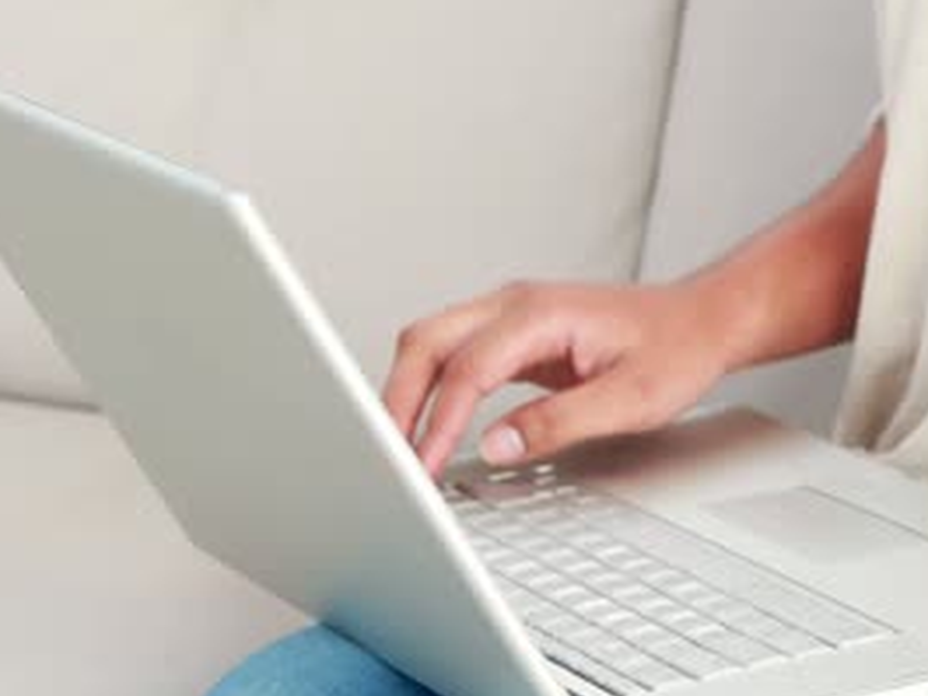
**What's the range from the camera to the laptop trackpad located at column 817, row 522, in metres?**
1.609 metres

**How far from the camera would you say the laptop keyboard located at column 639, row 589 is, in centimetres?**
154.2 centimetres

